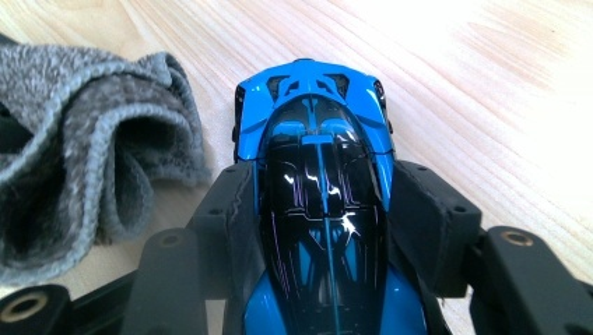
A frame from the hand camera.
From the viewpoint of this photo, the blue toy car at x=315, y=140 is 107 millimetres away.
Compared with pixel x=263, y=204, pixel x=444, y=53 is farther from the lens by 89 millimetres.
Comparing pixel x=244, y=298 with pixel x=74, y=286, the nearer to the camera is pixel x=244, y=298.
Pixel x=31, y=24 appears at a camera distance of 194 millimetres.
